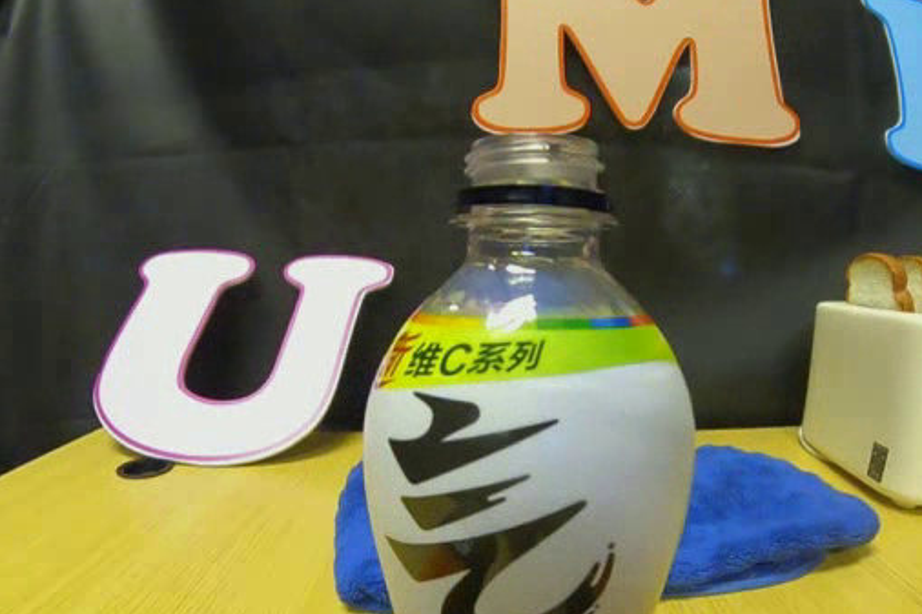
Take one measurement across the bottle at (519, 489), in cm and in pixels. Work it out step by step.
Physical span: about 5.7 cm
Endpoints: (365, 482), (688, 498)
Apparent span = sqrt((688 - 365)^2 + (498 - 482)^2) = 323 px
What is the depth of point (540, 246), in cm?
10.3
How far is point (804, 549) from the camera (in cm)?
27.0
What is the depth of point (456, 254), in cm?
57.4
